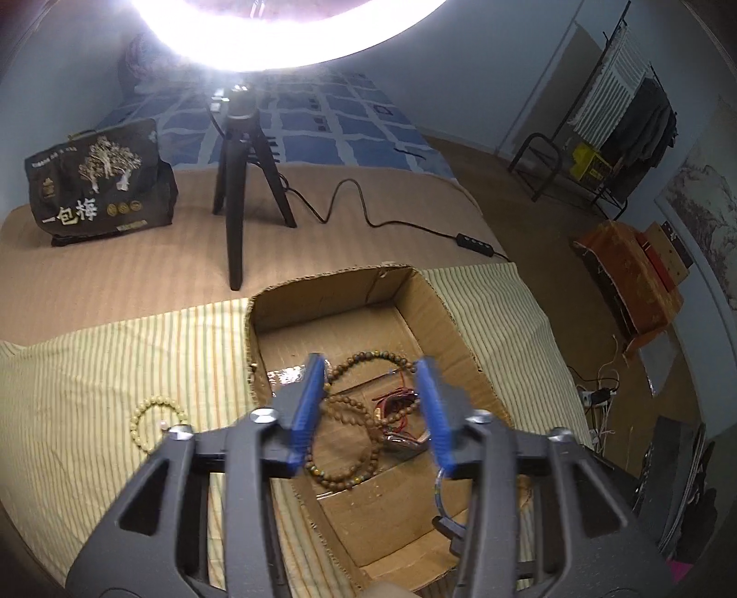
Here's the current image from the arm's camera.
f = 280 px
### Give me the depth of the spot at (287, 126). Give it in centimeters.
54.5 cm.

### Guess how far the spot at (365, 74) is from the lens. Give it in centimeters.
115.8 cm.

### What's the depth of the spot at (134, 283) in this frame (centimeters)?
23.9 cm.

### Find the distance between the spot at (463, 177) and the spot at (134, 283). Give it in centimeters.
143.4 cm.

### Taking depth into account, what's the distance between the spot at (179, 336) and the spot at (581, 177) (centimeters)?
220.8 cm.

### Which has the larger distance to the camera, the spot at (179, 336) or the spot at (307, 175)?
The spot at (307, 175).

### Camera-to-spot at (581, 177) range (centimeters)?
144.1 cm.

### What is the depth value of the spot at (463, 177) (centimeters)?
132.3 cm.

